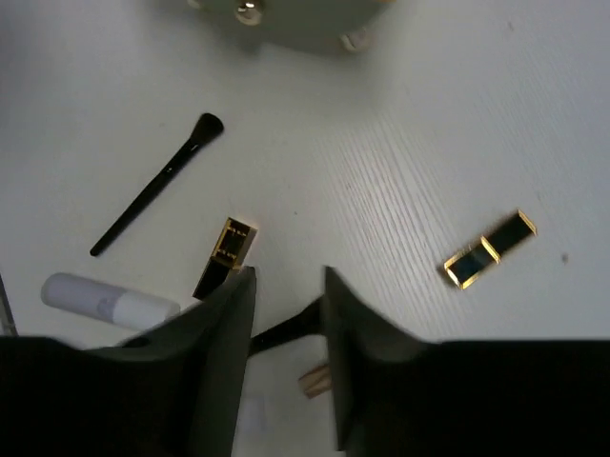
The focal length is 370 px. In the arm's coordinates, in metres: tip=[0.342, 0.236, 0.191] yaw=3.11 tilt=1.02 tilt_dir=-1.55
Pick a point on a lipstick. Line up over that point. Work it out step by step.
Lipstick: pixel (225, 255)
Going straight down, the gripper lands at: (316, 280)
Gap right in the image ~ -0.076 m
Gap up in the image ~ 0.020 m
Image right, in the arm's axes = (cos(yaw), sin(yaw)) = (cos(3.11), sin(3.11)) = (-1.000, 0.032)
Image up, in the arm's axes = (-sin(yaw), cos(yaw)) = (-0.032, -1.000)
Move = gap right * image right + gap up * image up = -0.076 * (-1.000, 0.032) + 0.020 * (-0.032, -1.000) = (0.075, -0.022) m
New position = tip + move = (0.342, 0.236) + (0.075, -0.022) = (0.417, 0.214) m
Distance to move = sqrt(0.075**2 + (-0.022)**2) = 0.078 m
Already lined up (within 0.02 m)? 0.078 >= 0.02, so no
